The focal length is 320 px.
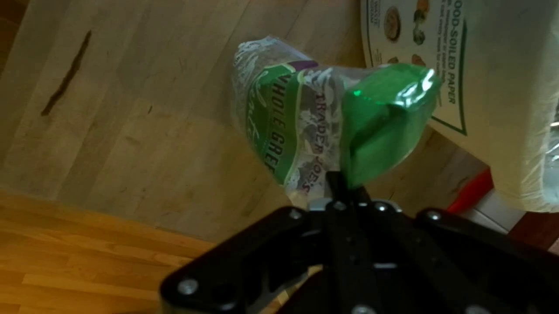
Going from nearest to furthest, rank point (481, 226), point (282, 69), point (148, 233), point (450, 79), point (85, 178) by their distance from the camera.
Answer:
point (481, 226)
point (282, 69)
point (450, 79)
point (85, 178)
point (148, 233)

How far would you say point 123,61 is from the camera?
0.272 m

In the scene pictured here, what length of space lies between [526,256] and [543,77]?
106 mm

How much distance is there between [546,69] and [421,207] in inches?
15.46

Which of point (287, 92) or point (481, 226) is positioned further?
point (287, 92)

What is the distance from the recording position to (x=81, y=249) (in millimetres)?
1344

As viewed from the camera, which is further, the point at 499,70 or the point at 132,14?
the point at 132,14

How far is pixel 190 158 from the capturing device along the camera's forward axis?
33.4 cm

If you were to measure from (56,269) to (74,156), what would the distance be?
1380 mm

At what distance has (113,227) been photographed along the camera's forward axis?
134.7cm

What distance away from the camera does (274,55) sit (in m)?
0.237

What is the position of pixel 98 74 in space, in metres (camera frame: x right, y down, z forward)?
(-0.154, -0.071, 0.270)

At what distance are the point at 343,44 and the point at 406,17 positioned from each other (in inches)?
3.72

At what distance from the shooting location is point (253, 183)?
376mm

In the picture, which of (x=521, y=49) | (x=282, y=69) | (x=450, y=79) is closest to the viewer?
(x=521, y=49)

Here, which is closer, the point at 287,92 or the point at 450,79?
the point at 287,92

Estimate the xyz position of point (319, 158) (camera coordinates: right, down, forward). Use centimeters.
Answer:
(2.1, 0.0, 17.2)

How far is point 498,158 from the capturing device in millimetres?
202

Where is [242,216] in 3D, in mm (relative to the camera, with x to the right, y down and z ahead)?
(-48, 72, 392)

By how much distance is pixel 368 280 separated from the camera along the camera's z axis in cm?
7.9

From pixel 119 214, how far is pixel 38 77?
0.487ft

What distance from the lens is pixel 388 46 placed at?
28.6 cm
